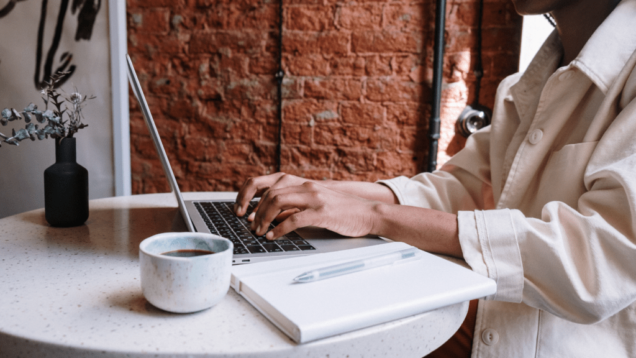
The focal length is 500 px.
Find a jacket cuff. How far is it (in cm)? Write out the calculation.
Location: (493, 250)
Edges: (475, 210), (517, 302)
Span in the image = sqrt((517 - 475)^2 + (302 - 210)^2) = 101 px
True span ≈ 10.1 cm
Distance = focal length * true span / span in the image = 500 * 10.1 / 101 = 50.0 cm
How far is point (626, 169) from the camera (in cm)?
49.5
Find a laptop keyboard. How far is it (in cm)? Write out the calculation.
Location: (242, 230)
Edges: (194, 204), (313, 250)
Span in the image = sqrt((313 - 194)^2 + (250 - 204)^2) = 128 px
True span ≈ 14.4 cm
Distance = focal length * true span / span in the image = 500 * 14.4 / 128 = 56.2 cm
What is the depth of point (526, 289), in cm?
49.5
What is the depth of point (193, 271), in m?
0.366
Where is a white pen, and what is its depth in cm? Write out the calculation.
Location: (358, 265)
Edges: (294, 280), (418, 251)
Span in the image = sqrt((418 - 294)^2 + (280 - 251)^2) = 127 px
True span ≈ 11.3 cm
Distance = focal length * true span / span in the image = 500 * 11.3 / 127 = 44.5 cm
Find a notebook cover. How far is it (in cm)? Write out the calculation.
Location: (353, 291)
Edges: (239, 293), (495, 284)
Span in the image = sqrt((495 - 239)^2 + (293 - 284)^2) = 256 px
True span ≈ 20.6 cm
Distance = focal length * true span / span in the image = 500 * 20.6 / 256 = 40.2 cm
